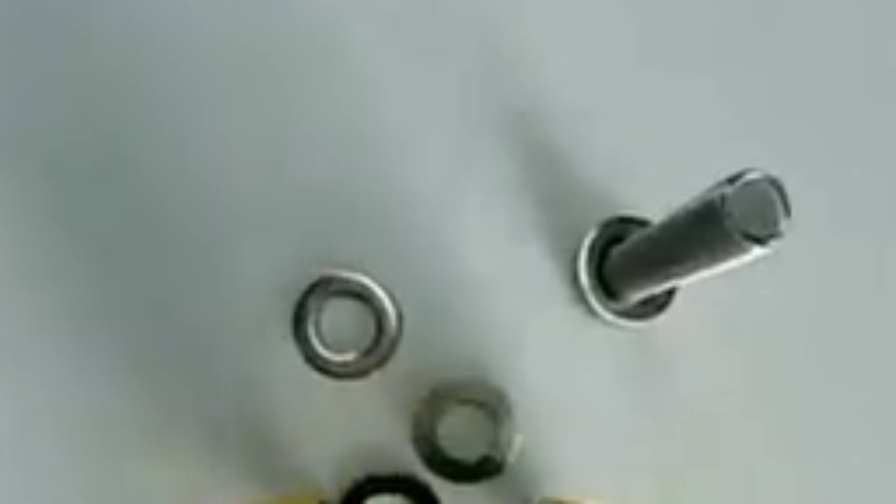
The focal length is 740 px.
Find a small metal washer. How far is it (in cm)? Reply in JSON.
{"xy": [355, 288], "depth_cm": 13.7}
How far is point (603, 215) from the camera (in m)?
0.140
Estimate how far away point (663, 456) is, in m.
0.128
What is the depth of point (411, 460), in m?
0.129
